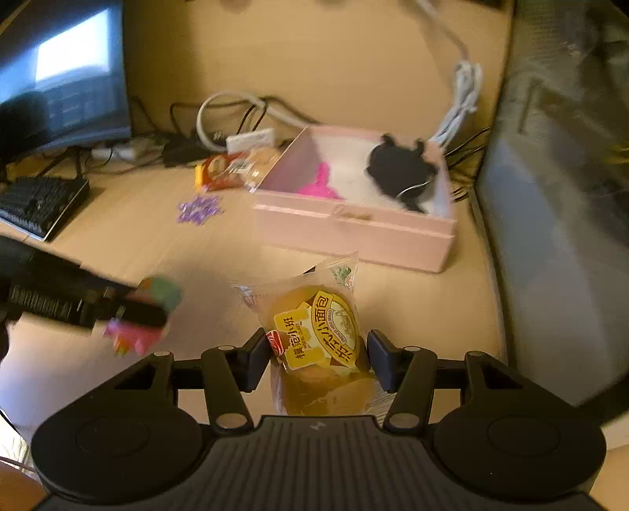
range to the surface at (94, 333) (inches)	9.2
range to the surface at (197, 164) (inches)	17.5
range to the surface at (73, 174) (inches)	18.8
